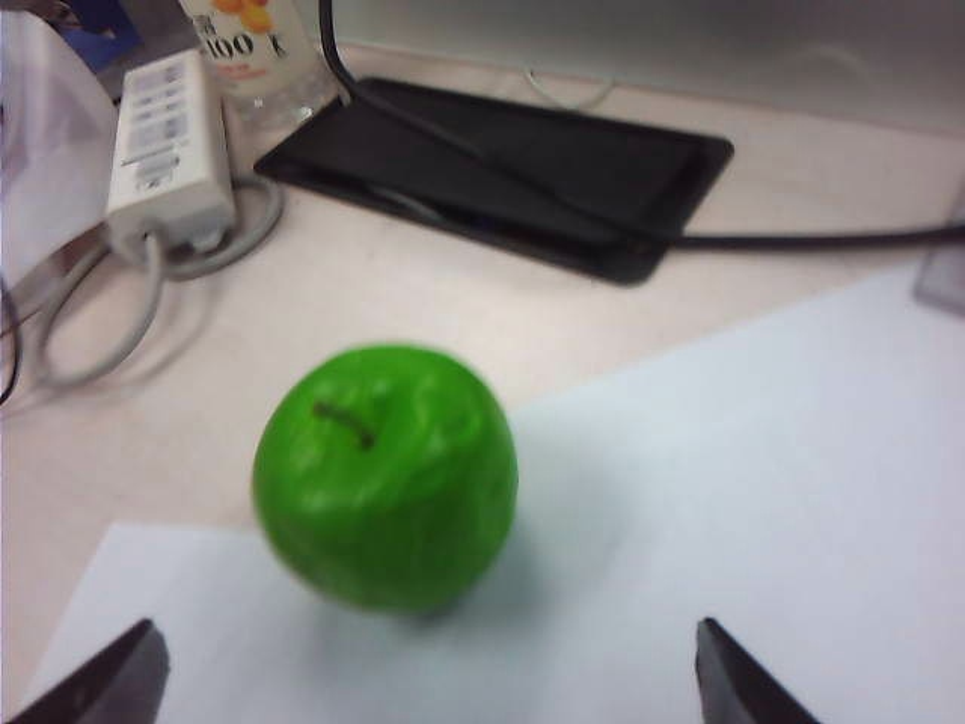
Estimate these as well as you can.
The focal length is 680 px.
Input: If this photo were rotated 180 degrees, which would then sit nearer the bottom edge, the apple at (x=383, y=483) or the white power strip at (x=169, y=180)?
Output: the white power strip
Input: If the camera image were flipped horizontally, on which side of the apple would the white power strip appear, left or right?
Output: right
Input: With the camera turned upside down around its lens axis, which side of the white power strip would the apple be on, left or right?
Output: left
Input: If the only one of the apple and the white power strip left unmoved is the one nearest the lens, is the apple left unmoved?
Output: yes
Input: Which would a lidar pulse from the camera bounce back from sooner: the white power strip or the apple?
Output: the apple
